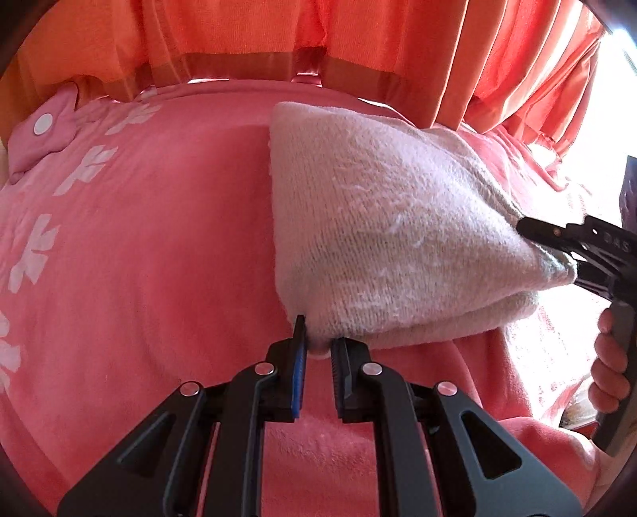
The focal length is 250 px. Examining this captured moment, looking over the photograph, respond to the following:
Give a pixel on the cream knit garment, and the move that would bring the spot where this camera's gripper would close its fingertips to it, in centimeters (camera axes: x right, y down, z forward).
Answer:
(378,222), offset (2.8, -5.3, -2.4)

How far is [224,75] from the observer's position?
1.144ft

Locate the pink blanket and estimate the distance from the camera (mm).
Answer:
(139,259), 163 mm

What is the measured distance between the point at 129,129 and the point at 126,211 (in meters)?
0.21

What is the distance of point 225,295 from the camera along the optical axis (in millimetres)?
160

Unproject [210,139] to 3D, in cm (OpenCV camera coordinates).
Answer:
(-13.4, -15.5, 25.6)

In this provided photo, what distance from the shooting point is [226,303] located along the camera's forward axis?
0.517ft

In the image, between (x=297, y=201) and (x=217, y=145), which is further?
(x=217, y=145)

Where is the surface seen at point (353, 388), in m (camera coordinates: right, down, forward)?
(0.012, 0.041, 0.072)

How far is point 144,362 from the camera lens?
12.3cm

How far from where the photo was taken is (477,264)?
0.11m

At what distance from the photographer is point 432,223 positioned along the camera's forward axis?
0.11 metres

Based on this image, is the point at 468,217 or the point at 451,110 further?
the point at 451,110

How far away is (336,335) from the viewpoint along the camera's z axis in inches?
4.02

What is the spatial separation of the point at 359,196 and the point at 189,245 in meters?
0.14

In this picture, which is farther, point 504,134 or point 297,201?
point 504,134

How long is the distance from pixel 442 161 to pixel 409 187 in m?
0.08

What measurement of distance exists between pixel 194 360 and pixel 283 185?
0.13m

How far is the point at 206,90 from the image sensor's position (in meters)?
0.33
